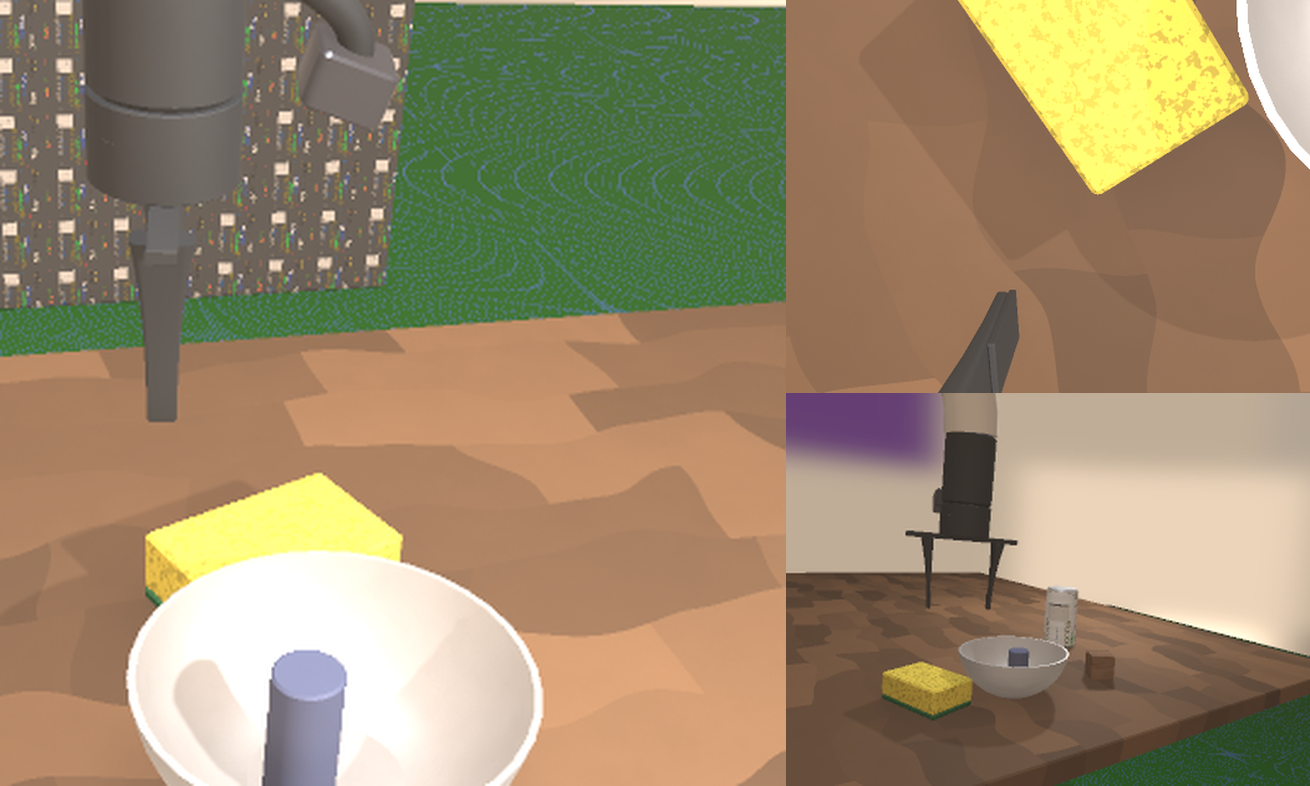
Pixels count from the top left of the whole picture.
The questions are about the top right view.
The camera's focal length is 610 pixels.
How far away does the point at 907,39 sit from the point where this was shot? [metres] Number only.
0.258

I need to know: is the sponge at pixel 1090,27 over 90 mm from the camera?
yes

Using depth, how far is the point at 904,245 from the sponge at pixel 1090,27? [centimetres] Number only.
13.8

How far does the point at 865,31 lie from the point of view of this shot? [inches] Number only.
10.3

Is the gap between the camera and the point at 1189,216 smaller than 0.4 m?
yes

